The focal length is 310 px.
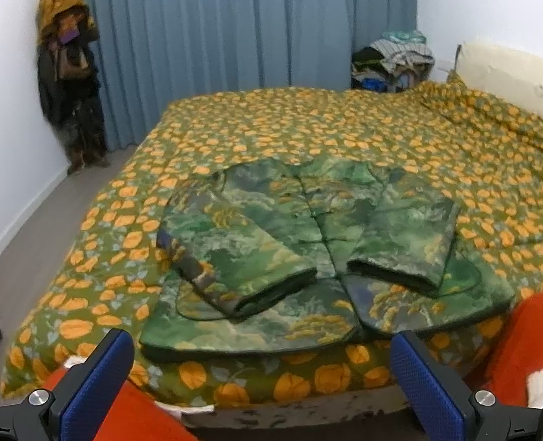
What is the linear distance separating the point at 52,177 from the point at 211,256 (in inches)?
91.77

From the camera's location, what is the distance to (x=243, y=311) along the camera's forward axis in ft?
1.190

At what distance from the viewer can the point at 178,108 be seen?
1489 mm

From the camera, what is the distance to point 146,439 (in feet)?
0.680

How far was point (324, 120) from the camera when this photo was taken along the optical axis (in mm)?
1258

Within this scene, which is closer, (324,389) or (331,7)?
(324,389)

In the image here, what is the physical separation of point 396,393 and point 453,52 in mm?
2469

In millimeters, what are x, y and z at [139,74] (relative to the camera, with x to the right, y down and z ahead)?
(-1096, -1270, 2204)

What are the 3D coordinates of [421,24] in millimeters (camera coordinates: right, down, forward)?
(1395, -1845, 2141)

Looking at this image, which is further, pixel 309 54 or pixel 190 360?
pixel 309 54

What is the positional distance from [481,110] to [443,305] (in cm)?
133.3

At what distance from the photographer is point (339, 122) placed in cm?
124.0

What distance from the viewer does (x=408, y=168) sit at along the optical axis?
84.8 cm

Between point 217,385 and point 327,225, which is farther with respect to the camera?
point 327,225

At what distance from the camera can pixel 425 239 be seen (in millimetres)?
463

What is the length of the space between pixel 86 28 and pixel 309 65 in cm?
181.4

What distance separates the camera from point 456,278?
1.333 ft

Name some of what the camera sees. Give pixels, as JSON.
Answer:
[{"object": "green patterned jacket", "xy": [312, 254]}]
